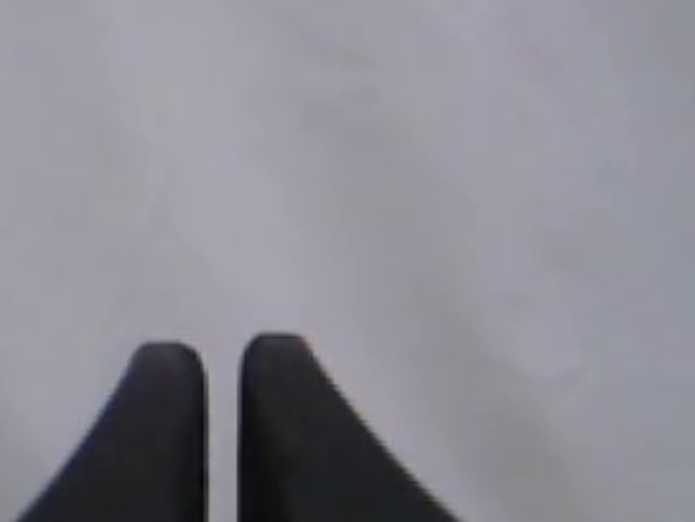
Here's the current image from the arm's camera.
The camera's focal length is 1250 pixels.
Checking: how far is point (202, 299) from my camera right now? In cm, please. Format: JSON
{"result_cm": 70}
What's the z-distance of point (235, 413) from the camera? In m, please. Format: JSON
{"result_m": 0.72}
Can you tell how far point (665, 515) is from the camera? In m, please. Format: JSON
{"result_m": 0.75}
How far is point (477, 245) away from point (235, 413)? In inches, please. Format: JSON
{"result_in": 6}
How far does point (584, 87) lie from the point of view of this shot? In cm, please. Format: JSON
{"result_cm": 68}
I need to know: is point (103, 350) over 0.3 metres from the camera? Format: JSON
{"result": true}
